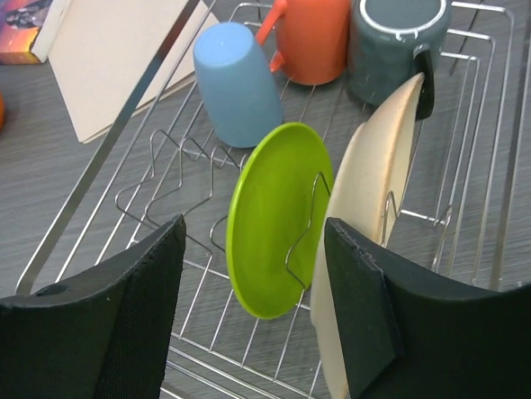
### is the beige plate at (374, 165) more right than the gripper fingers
yes

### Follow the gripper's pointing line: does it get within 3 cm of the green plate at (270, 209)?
no

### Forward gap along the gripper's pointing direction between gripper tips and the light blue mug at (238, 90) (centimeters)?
roughly 17.2 cm

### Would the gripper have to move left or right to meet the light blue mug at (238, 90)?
left

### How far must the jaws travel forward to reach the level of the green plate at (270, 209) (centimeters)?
roughly 6.5 cm

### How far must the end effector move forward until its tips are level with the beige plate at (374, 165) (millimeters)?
roughly 15 mm

